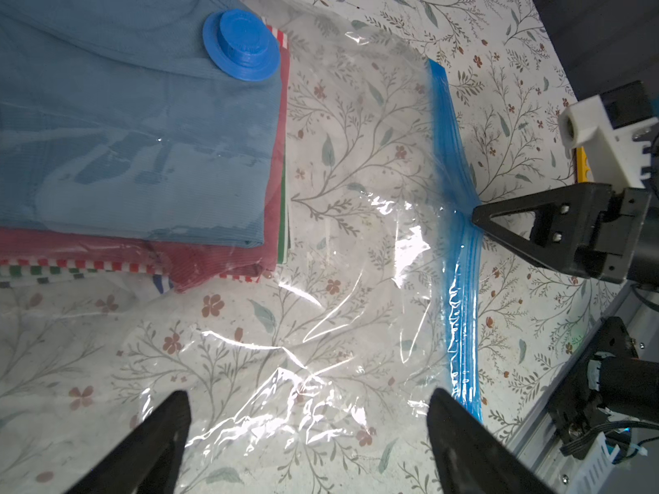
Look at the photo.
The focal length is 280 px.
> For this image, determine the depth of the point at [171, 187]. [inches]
It's about 6.2 inches away.
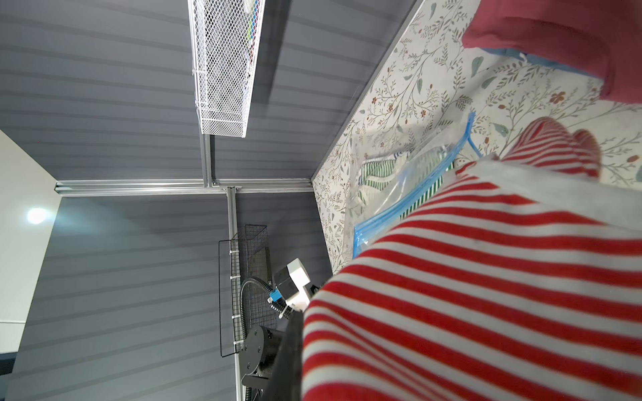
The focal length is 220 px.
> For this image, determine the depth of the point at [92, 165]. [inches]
It's about 28.6 inches away.
